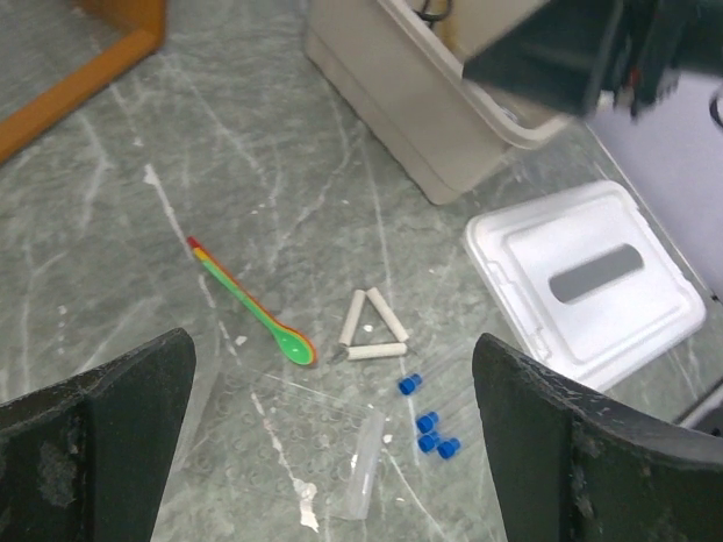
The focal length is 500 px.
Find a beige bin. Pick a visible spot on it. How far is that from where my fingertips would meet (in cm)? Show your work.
Where the fingertips would meet: pixel (331, 341), depth ≈ 14.9 cm
Beige bin: pixel (450, 130), depth ≈ 45.0 cm
Ahead = object depth − fingertip depth = 45.0 − 14.9 = 30.1 cm
Right of the fingertips ≈ 9.4 cm
Down from the fingertips ≈ -15.3 cm
Total distance = √(ahead² + right² + down²) = √(30.1² + 9.4² + (-15.3)²) = 35.0 cm
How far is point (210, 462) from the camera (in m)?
0.35
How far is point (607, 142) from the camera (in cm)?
76.0
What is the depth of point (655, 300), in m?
0.58
